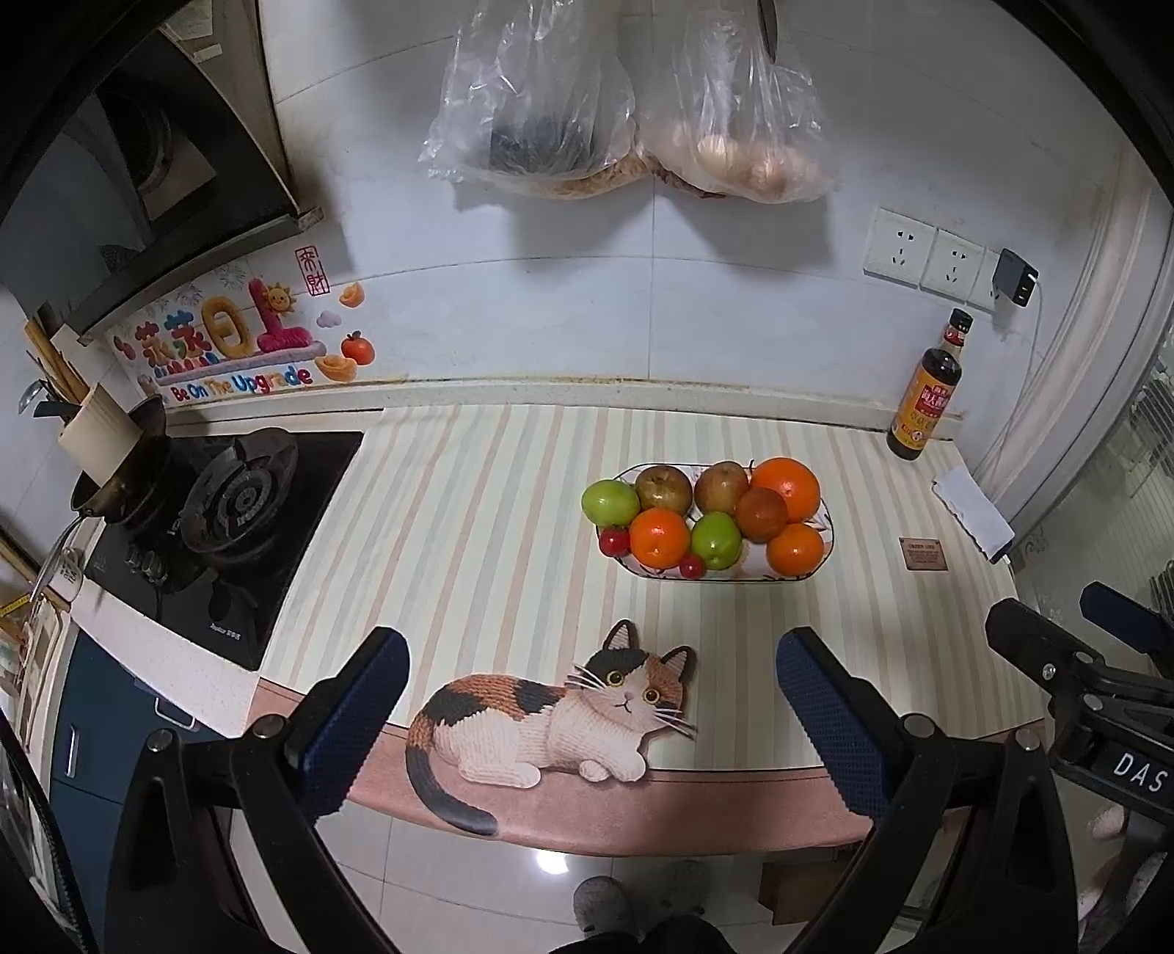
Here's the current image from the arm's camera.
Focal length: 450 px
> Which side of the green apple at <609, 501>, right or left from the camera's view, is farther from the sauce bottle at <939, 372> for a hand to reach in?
Left
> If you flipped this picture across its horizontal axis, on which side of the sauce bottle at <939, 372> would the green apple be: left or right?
Left
